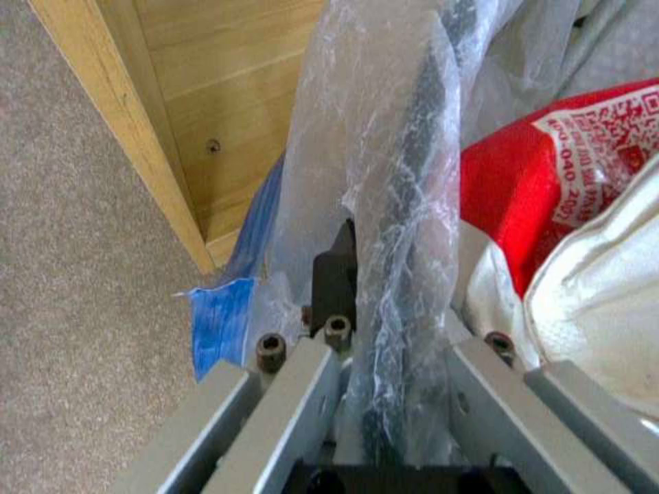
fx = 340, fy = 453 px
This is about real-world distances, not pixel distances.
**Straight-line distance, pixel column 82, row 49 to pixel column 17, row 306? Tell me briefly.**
Looks like 35.1 cm.

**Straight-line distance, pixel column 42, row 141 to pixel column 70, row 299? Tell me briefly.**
Looks like 14.5 cm.

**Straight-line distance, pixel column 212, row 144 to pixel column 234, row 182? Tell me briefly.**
Looks like 3.8 cm.

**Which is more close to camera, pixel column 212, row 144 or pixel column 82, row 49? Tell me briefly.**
That's pixel column 82, row 49.

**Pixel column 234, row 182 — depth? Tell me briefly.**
Pixel column 234, row 182 sits about 33.5 cm away.

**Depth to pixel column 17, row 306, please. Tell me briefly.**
Pixel column 17, row 306 sits about 34.5 cm away.

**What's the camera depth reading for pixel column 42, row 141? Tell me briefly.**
I'd estimate 38.0 cm.

